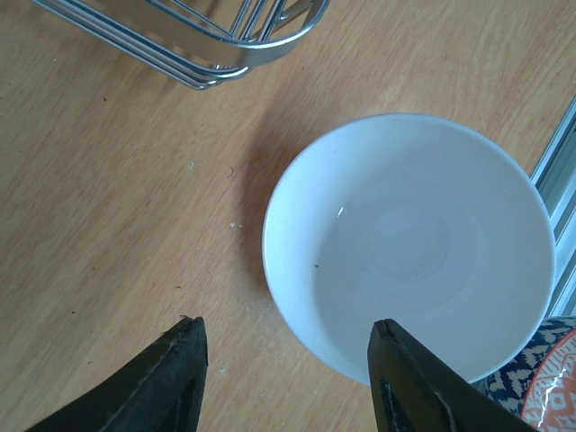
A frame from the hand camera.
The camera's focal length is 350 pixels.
Q: Turning the picture 90 degrees anticlockwise into portrait, which half would hold the white bowl at x=405, y=220, the top or bottom?
a. bottom b. top
A: b.
Q: To slip past the white bowl at x=405, y=220 without contact, should the gripper travel along the left or right part of the frame?
a. right b. left
A: b.
